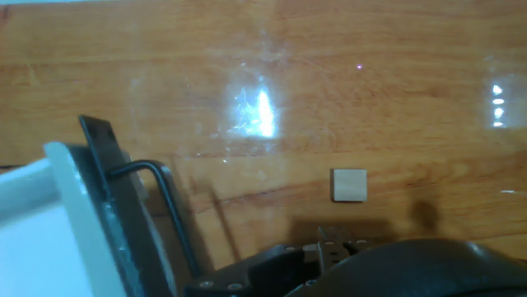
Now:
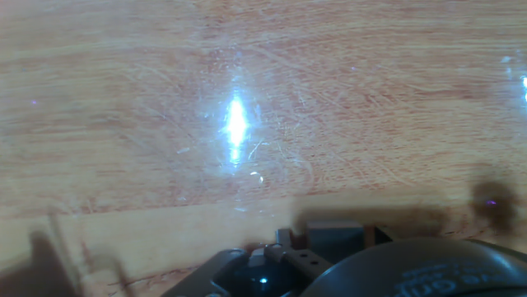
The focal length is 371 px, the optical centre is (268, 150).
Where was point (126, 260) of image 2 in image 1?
[217, 187]
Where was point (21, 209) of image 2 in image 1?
[152, 153]
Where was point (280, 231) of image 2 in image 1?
[315, 174]
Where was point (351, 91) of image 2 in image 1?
[362, 88]
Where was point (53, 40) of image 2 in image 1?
[175, 47]
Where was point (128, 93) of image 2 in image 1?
[221, 84]
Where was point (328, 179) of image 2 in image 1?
[345, 143]
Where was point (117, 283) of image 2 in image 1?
[211, 201]
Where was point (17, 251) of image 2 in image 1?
[148, 179]
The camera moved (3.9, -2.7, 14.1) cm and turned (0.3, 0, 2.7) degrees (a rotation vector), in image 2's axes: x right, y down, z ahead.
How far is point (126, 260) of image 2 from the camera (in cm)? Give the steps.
Same point in image 1: (217, 187)
Lens distortion: small
With the camera's turn undone = (217, 187) rotated by (-0.3, 0, -2.7) degrees = (219, 191)
Parallax in x = 219 - 126 = 93 px
Pixels from centre = 219 - 268 = -49 px
Depth = (focal length × move right - pixels from centre × move ahead) / parallax = (371 × 3.9 - (-49) × 14.1) / 93 = (1446.9 - (-690.9)) / 93 = 2137.8 / 93 = 23.0 cm
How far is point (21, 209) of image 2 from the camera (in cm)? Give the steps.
Same point in image 1: (152, 153)
Lens distortion: small
With the camera's turn undone = (152, 153) rotated by (-0.3, 0, -2.7) degrees = (152, 160)
Parallax in x = 152 - 21 = 131 px
Pixels from centre = 152 - 268 = -116 px
Depth = (focal length × move right - pixels from centre × move ahead) / parallax = (371 × 3.9 - (-116) × 14.1) / 131 = (1446.9 - (-1635.6)) / 131 = 3082.5 / 131 = 23.5 cm
